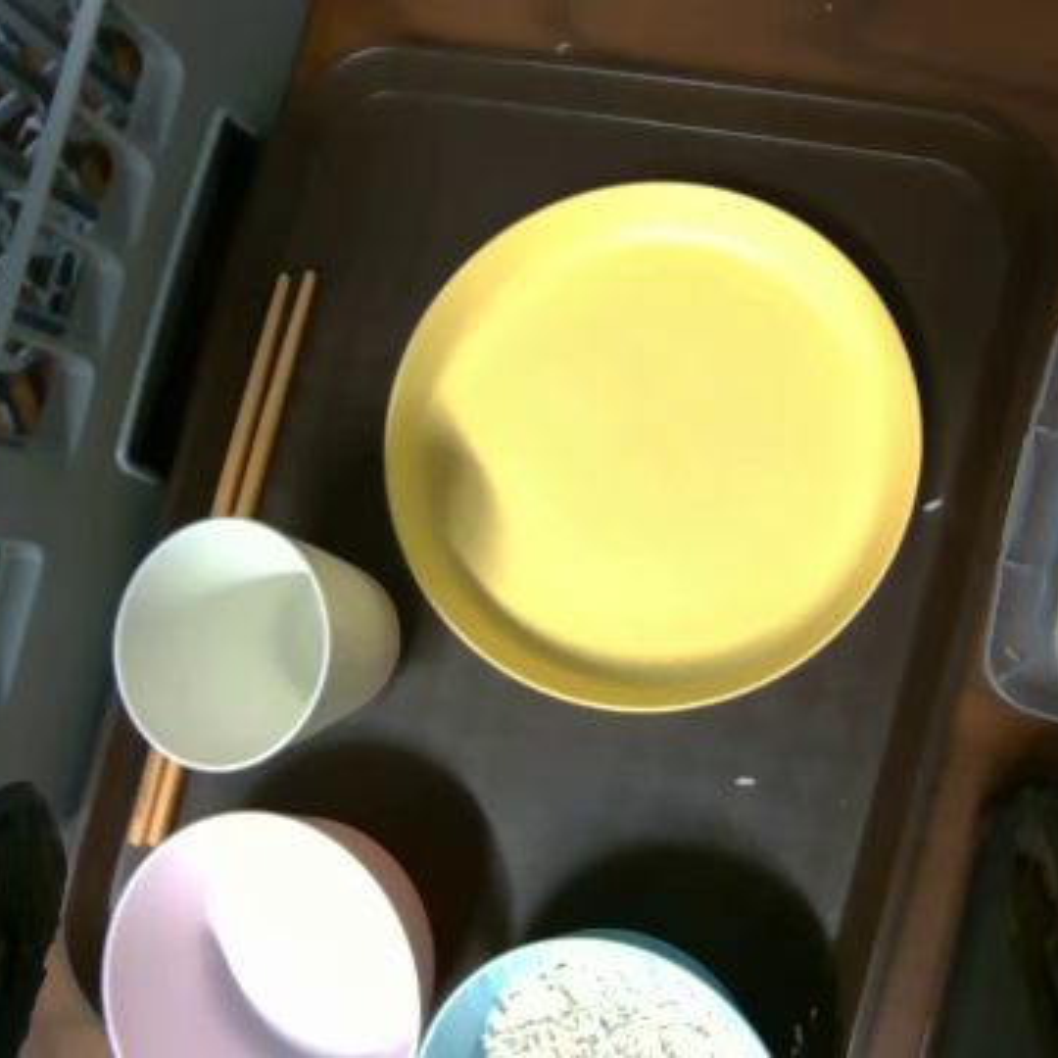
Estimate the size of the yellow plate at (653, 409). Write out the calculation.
True size ≈ 18.4 cm
Edge pixels: (389, 448), (918, 448)
Size in the image = 918 − 389 = 529 px
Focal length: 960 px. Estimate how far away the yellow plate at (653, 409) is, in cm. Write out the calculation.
Depth = focal length × true size / size in the image = 960 × 18.4 / 529 = 33.4 cm
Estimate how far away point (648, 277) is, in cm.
35.0
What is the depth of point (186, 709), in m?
0.31
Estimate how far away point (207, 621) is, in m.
0.33
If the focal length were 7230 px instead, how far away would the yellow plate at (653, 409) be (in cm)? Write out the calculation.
Depth = focal length × true size / size in the image = 7230 × 18.4 / 529 = 251.5 cm
